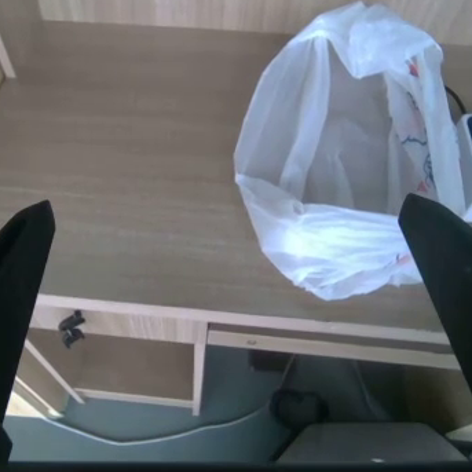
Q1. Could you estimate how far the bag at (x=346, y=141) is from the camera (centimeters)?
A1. 55.7cm.

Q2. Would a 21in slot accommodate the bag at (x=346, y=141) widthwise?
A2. Yes.

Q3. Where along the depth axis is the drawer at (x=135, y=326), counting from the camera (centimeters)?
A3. 54.4cm.

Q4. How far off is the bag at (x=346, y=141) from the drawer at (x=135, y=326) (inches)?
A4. 13.5in.

